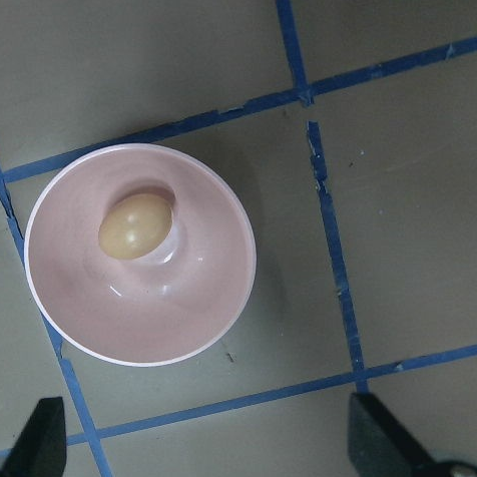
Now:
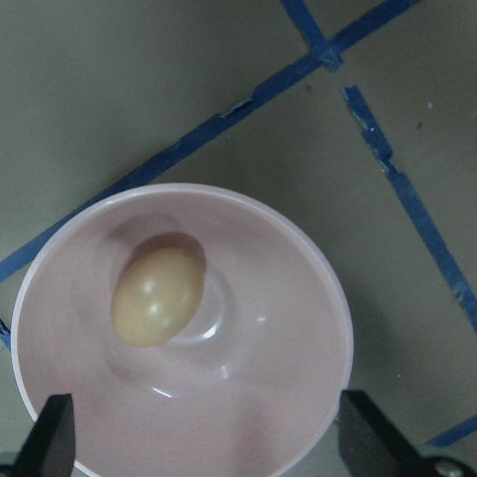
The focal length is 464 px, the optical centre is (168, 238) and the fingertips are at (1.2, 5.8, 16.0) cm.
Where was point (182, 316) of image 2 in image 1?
[148, 246]
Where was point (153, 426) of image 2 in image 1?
[102, 311]
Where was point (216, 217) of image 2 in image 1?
[192, 182]
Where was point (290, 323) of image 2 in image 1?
[218, 270]
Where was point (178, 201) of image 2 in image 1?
[169, 162]
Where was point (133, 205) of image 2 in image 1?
[137, 155]
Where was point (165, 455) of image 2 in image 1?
[105, 331]
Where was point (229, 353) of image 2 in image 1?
[171, 280]
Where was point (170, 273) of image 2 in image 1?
[151, 213]
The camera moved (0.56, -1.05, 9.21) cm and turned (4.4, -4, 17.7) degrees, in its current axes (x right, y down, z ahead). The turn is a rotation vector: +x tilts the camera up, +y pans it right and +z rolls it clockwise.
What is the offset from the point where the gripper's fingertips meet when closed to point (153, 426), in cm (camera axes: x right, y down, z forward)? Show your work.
Match in image 1: (102, 311)
Lens distortion: small
With the camera's turn undone = (102, 311) rotated by (-4.4, 4, -17.7) degrees = (164, 359)
Parallax in y = 359 - 426 = -67 px
Pixels from centre = 359 - 238 = 121 px
Depth = (focal length × move down - pixels from centre × move ahead) / parallax = (464 × (-1.05) - 121 × 9.21) / (-67) = (-487.2 - 1114.41) / (-67) = -1601.61 / (-67) = 23.9 cm
Right of the camera = (x - centre x) × depth / focal length = (153 - 168) × 23.9 / 464 = -0.8 cm
Down from the camera = (y - centre y) × depth / focal length = (426 - 238) × 23.9 / 464 = 9.7 cm
Offset = (right, down, depth) - fingertips = (-0.8, 9.7, 23.9) - (1.2, 5.8, 16.0) = (-2.0, 3.9, 7.9) cm
Between the fingers? no
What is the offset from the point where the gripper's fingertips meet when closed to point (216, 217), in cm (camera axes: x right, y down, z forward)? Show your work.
Match in image 1: (192, 182)
Lens distortion: small
With the camera's turn undone = (192, 182) rotated by (-4.4, 4, -17.7) degrees = (211, 208)
Parallax in y = 208 - 217 = -9 px, too small to triangulate
Depth by eye ≈ 22.8 cm
Right of the camera = (x - centre x) × depth / focal length = (216 - 168) × 22.8 / 464 = 2.4 cm
Down from the camera = (y - centre y) × depth / focal length = (217 - 238) × 22.8 / 464 = -1.0 cm
Offset = (right, down, depth) - fingertips = (2.4, -1.0, 22.8) - (1.2, 5.8, 16.0) = (1.2, -6.8, 6.8) cm
Between the fingers? no
